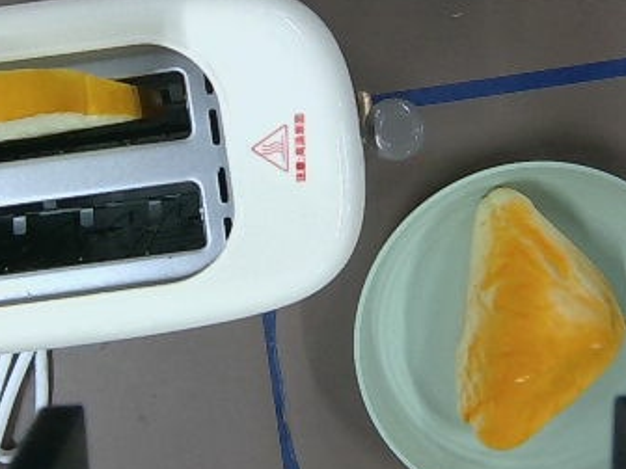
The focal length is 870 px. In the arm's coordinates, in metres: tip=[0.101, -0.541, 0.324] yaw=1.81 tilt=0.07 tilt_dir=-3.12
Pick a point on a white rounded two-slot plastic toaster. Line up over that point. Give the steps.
White rounded two-slot plastic toaster: at (297, 237)
Going straight down, the gripper lands at: (306, 245)
Gap right in the image ≈ -0.003 m
Gap up in the image ≈ 0.004 m
Image right, in the arm's axes = (cos(yaw), sin(yaw)) = (cos(1.81), sin(1.81)) = (-0.237, 0.972)
Image up, in the arm's axes = (-sin(yaw), cos(yaw)) = (-0.972, -0.237)
Move = gap right × image right + gap up × image up = -0.003 × (-0.237, 0.972) + 0.004 × (-0.972, -0.237) = (-0.003, -0.004) m
Target = tip + move = (0.101, -0.541) + (-0.003, -0.004) = (0.098, -0.545) m
Length of the move = √((-0.003)² + (-0.004)²) = 0.005 m
Lined up before the move (within 0.02 m)? 0.005 < 0.02, so yes
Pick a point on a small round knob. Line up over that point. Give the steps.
Small round knob: at (394, 129)
Going straight down, the gripper lands at: (306, 245)
Gap right in the image ≈ 0.037 m
Gap up in the image ≈ 0.040 m
Image right, in the arm's axes = (cos(yaw), sin(yaw)) = (cos(1.81), sin(1.81)) = (-0.237, 0.972)
Image up, in the arm's axes = (-sin(yaw), cos(yaw)) = (-0.972, -0.237)
Move = gap right × image right + gap up × image up = 0.037 × (-0.237, 0.972) + 0.040 × (-0.972, -0.237) = (-0.048, 0.026) m
Target = tip + move = (0.101, -0.541) + (-0.048, 0.026) = (0.053, -0.515) m
Length of the move = √((-0.048)² + 0.026²) = 0.055 m
Lined up before the move (within 0.02 m)? 0.055 ≥ 0.02, so no
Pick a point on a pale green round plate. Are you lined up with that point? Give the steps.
Pale green round plate: at (405, 369)
Going straight down, the gripper lands at: (306, 245)
Gap right in the image ≈ 0.061 m
Gap up in the image ≈ -0.106 m
Image right, in the arm's axes = (cos(yaw), sin(yaw)) = (cos(1.81), sin(1.81)) = (-0.237, 0.972)
Image up, in the arm's axes = (-sin(yaw), cos(yaw)) = (-0.972, -0.237)
Move = gap right × image right + gap up × image up = 0.061 × (-0.237, 0.972) + (-0.106) × (-0.972, -0.237) = (0.089, 0.084) m
Target = tip + move = (0.101, -0.541) + (0.089, 0.084) = (0.190, -0.457) m
Length of the move = √(0.089² + 0.084²) = 0.122 m
Lined up (within 0.02 m)? 0.122 ≥ 0.02, so no
